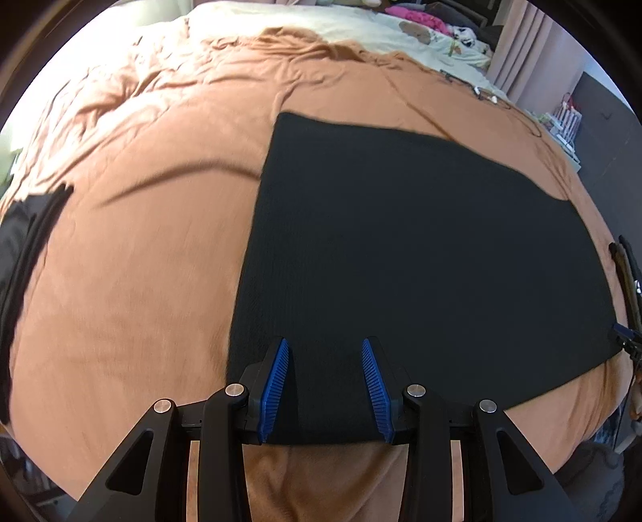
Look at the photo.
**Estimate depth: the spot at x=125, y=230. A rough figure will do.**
16 centimeters.

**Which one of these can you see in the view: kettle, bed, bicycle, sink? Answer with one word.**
Bed

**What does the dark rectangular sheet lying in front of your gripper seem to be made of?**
Fabric

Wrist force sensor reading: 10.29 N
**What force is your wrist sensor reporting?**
10.29 N

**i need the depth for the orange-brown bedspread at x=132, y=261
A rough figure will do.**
15 centimeters.

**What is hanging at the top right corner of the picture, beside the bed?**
A pale pinkish curtain

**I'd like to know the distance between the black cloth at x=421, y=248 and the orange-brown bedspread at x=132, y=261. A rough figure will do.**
22 centimeters.

